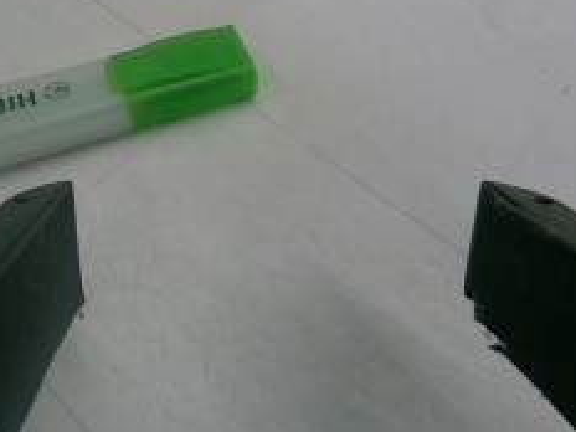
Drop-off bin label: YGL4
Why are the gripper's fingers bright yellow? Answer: The gripper's fingers aren't yellow; they are black.
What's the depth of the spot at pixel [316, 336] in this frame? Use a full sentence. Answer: The spot at pixel [316, 336] appears at a camera distance of 13.5 cm.
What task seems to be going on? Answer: Probably picking up a marker
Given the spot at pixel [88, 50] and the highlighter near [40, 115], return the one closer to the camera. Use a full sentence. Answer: Comparing the spot at pixel [88, 50] with the highlighter near [40, 115], the nearer to the camera is the highlighter near [40, 115].
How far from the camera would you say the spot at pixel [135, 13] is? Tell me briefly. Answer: The spot at pixel [135, 13] sits 18.4 cm from the camera.
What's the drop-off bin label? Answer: The drop-off bin label is YGL4.
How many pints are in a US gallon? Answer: 8 pints
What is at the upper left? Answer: A highlighter
